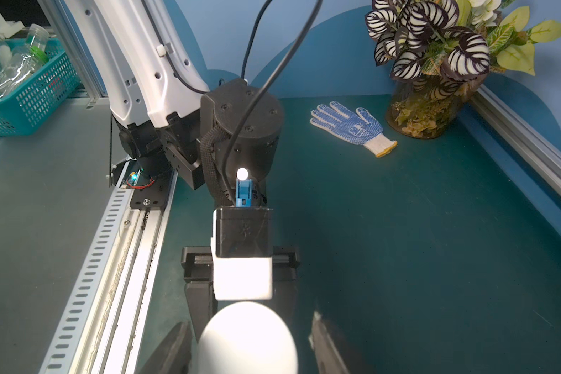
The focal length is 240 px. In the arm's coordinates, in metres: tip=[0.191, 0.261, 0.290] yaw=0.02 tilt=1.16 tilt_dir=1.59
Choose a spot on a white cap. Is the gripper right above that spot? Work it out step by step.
White cap: at (248, 361)
Where the gripper would land: (261, 338)
Gap right in the image ≈ -0.005 m
Gap up in the image ≈ -0.008 m
Image right, in the arm's axes = (cos(yaw), sin(yaw)) = (cos(0.02), sin(0.02)) = (1.000, 0.020)
Image up, in the arm's axes = (-sin(yaw), cos(yaw)) = (-0.020, 1.000)
Move = gap right · image right + gap up · image up = -0.005 · (1.000, 0.020) + (-0.008) · (-0.020, 1.000) = (-0.005, -0.008) m
New position = tip + move = (0.191, 0.261) + (-0.005, -0.008) = (0.186, 0.253) m
Distance to move = √((-0.005)² + (-0.008)²) = 0.009 m
Lined up (within 0.02 m)? 0.009 < 0.02, so yes
